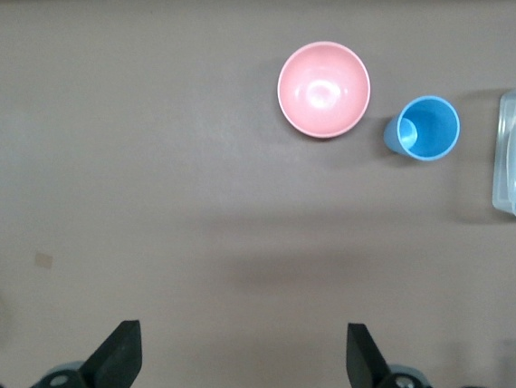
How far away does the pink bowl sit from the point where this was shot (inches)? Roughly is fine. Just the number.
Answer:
22
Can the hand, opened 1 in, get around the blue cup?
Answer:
No.
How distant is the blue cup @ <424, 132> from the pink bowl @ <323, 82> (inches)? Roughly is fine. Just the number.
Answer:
7
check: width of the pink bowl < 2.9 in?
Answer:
No.
